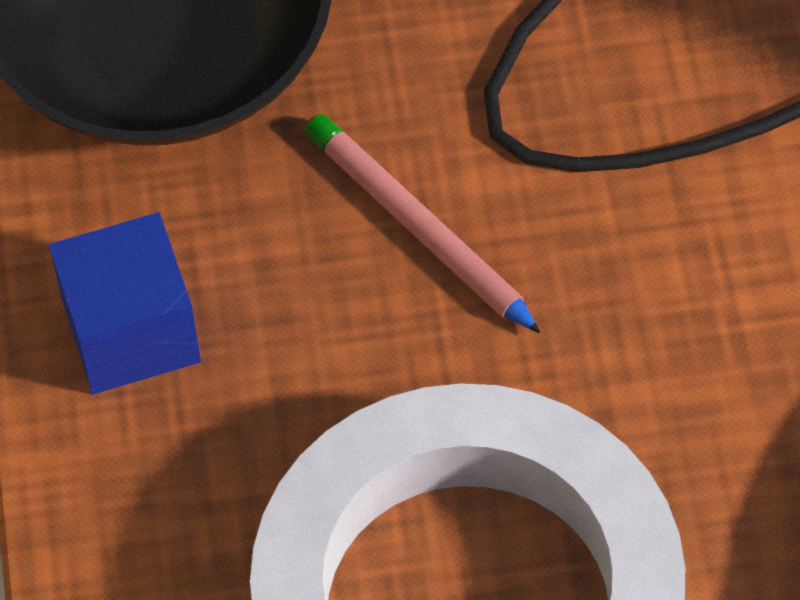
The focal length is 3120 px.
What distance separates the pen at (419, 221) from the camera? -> 89.1 centimetres
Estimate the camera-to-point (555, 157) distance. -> 90.5 centimetres
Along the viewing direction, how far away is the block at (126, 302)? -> 85.2 centimetres
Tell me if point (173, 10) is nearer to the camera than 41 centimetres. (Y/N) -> N
